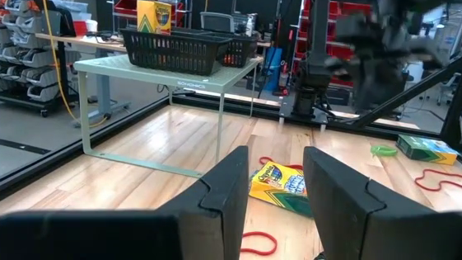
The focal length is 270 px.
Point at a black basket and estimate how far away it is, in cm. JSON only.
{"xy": [186, 53], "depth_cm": 38.9}
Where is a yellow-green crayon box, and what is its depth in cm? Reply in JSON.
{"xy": [277, 186], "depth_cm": 37.5}
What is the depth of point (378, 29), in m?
0.374
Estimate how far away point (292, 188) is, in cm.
37.8
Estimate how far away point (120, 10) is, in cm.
380.6
